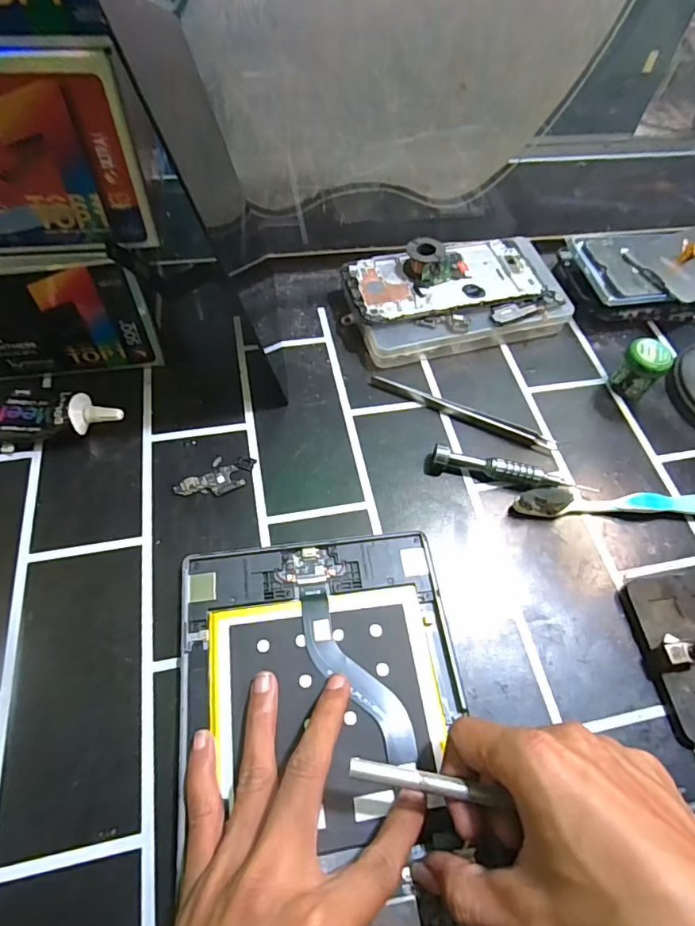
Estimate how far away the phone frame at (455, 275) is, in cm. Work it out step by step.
Opposite edges: (345, 293), (530, 264)
Real span parallel to the image plane: about 15.2 cm
Span in the image = sqrt((530 - 345)^2 + (293 - 264)^2) = 187 px
Focal length: about 510 px
Distance from the camera = focal length * real span / span in the image = 510 * 15.2 / 187 = 41.5 cm
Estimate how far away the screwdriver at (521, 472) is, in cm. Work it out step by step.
Opposite edges: (424, 461), (597, 489)
Real span parallel to the image plane: about 11.9 cm
Span in the image = sqrt((597 - 424)^2 + (489 - 461)^2) = 175 px
Distance from the camera = focal length * real span / span in the image = 510 * 11.9 / 175 = 34.7 cm
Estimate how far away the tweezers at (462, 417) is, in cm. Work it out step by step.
Opposite edges: (370, 379), (556, 449)
Real span parallel to the image plane: about 14.6 cm
Span in the image = sqrt((556 - 370)^2 + (449 - 379)^2) = 199 px
Distance from the camera = focal length * real span / span in the image = 510 * 14.6 / 199 = 37.4 cm
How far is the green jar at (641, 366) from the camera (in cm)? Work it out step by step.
Opposite edges: (660, 341), (617, 394)
Real span parallel to the image plane: about 5.2 cm
Span in the image = sqrt((660 - 617)^2 + (394 - 341)^2) = 68 px
Distance from the camera = focal length * real span / span in the image = 510 * 5.2 / 68 = 39.0 cm
